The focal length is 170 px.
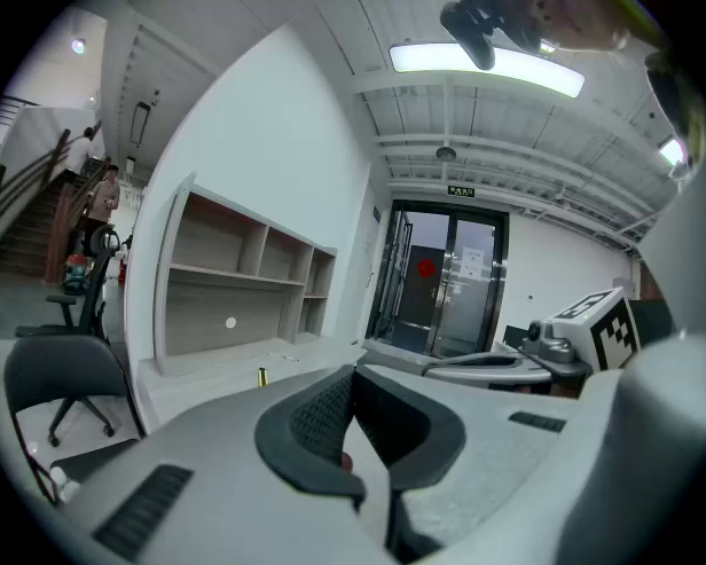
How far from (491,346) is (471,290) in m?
0.880

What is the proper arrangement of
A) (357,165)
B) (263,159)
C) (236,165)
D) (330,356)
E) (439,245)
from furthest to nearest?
(439,245) > (357,165) > (330,356) > (263,159) > (236,165)

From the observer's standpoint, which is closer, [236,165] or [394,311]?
[236,165]

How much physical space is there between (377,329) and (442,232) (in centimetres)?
195.4

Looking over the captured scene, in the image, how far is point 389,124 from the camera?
58.49 inches

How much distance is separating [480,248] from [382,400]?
9.999 ft

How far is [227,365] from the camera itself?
0.517 metres

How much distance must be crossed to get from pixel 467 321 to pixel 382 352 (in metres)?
1.380

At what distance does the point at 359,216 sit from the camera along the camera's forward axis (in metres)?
1.570

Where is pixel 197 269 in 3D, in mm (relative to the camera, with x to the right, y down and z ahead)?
(-448, -37, 400)

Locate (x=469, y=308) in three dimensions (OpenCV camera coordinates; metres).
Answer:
(1.752, 0.395, 2.312)

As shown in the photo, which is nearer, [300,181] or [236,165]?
[236,165]

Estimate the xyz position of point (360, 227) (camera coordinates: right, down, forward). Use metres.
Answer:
(0.079, -0.584, 1.784)

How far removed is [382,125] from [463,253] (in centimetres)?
210.2

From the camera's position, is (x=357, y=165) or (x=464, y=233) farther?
(x=464, y=233)

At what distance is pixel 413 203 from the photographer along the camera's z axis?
2.717 metres

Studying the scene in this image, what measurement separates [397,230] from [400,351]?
194.2cm

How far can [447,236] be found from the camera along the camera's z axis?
8.257 feet

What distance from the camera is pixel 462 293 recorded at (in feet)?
7.782

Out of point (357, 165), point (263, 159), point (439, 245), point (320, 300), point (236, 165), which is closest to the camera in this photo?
point (236, 165)

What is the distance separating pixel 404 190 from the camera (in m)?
2.516

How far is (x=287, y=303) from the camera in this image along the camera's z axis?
0.916 meters

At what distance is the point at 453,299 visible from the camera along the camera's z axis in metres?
2.413
